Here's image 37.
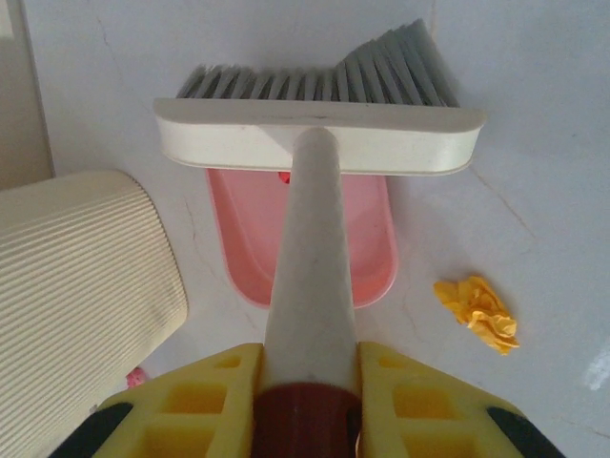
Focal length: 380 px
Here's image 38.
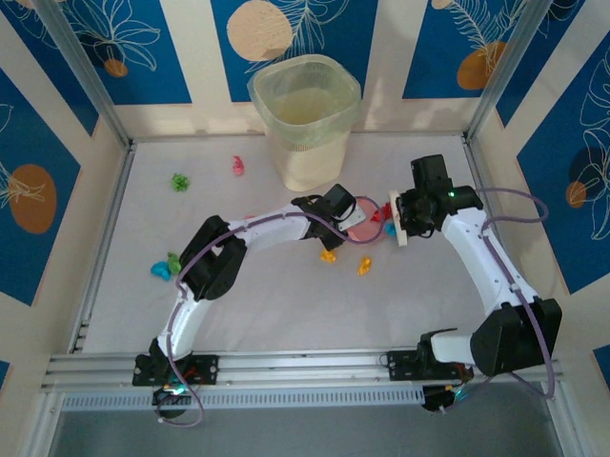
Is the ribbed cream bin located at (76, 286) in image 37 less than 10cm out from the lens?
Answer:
No
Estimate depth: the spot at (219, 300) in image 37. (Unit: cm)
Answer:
39.1
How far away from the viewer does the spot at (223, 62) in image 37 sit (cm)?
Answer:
27.8
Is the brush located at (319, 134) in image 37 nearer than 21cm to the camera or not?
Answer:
Yes
